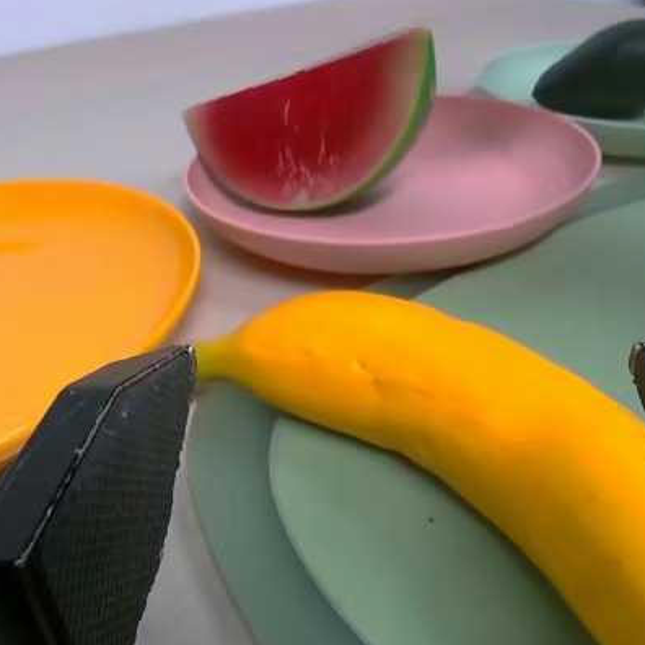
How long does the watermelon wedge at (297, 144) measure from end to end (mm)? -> 109 millimetres or so.
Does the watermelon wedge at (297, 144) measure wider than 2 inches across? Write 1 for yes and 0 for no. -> 1
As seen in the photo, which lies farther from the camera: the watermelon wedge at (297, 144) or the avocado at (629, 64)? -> The avocado is farther.
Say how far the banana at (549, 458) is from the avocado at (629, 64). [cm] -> The distance is about 31.1 centimetres.
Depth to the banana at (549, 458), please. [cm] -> It's 13.8 centimetres away.
